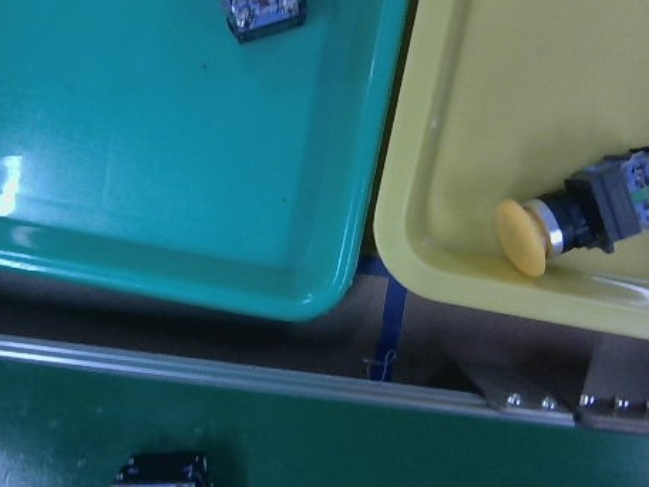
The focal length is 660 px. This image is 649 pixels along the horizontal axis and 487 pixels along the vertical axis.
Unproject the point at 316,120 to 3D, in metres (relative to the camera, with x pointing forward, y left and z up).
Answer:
(0.320, 0.004, 0.059)

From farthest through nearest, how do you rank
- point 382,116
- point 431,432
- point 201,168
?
point 201,168, point 382,116, point 431,432

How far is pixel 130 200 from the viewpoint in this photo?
319 mm

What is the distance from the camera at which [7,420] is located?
0.851 feet

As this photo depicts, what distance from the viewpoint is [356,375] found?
338 mm

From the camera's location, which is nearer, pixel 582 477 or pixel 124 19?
pixel 582 477

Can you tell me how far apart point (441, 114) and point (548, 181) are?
0.203 ft

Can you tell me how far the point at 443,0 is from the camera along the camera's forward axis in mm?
288

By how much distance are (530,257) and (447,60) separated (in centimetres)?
9.7

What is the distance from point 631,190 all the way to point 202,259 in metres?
0.198

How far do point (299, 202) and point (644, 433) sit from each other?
179 mm

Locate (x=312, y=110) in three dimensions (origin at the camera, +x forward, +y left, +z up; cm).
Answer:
(32.0, 0.6, 6.3)

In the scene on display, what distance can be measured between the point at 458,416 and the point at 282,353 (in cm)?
10.1

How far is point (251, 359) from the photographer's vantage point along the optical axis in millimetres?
334

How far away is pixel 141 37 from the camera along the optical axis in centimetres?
31.1

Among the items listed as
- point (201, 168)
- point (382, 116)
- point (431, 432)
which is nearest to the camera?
point (431, 432)

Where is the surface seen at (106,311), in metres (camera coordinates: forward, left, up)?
(0.327, 0.110, -0.034)

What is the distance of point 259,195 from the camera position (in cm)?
32.3

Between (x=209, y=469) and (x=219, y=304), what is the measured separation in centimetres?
7.5

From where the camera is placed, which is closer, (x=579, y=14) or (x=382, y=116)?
(x=382, y=116)

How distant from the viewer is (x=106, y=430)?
10.32 inches

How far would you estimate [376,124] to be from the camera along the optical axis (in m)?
0.296
